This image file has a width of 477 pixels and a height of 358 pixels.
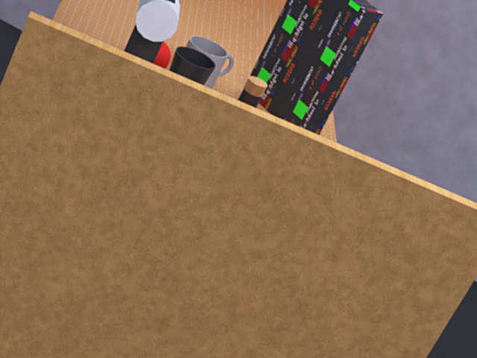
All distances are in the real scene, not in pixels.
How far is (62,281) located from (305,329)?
327 millimetres

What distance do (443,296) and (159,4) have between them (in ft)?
2.887

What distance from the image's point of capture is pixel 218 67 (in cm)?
258.7

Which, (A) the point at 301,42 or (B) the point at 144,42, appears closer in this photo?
(B) the point at 144,42

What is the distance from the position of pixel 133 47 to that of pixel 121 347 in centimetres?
78.8

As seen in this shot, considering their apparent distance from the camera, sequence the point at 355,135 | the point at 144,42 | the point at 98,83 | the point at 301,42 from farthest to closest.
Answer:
1. the point at 355,135
2. the point at 301,42
3. the point at 144,42
4. the point at 98,83

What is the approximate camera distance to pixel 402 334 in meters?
1.710

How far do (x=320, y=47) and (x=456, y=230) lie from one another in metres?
0.972

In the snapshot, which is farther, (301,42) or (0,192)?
(301,42)

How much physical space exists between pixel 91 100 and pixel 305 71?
3.466ft

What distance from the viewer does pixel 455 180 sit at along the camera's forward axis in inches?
182.49

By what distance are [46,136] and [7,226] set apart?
0.459 ft

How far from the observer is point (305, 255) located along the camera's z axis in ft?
5.450

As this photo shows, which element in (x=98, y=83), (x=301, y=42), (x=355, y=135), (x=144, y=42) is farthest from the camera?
(x=355, y=135)

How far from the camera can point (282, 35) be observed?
8.594ft

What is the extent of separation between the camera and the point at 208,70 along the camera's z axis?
239.2 cm

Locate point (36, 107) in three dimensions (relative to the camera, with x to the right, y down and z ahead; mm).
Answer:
(-248, -89, 1579)

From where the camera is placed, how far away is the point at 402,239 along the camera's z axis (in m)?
1.648

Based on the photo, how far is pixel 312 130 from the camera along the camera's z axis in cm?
259.9

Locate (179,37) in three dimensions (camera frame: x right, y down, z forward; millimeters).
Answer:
(-129, -308, 2796)

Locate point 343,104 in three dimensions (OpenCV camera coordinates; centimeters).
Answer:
(38.3, -27.2, 465.6)

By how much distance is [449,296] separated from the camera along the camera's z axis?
1.683 meters

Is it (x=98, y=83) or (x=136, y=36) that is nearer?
(x=98, y=83)
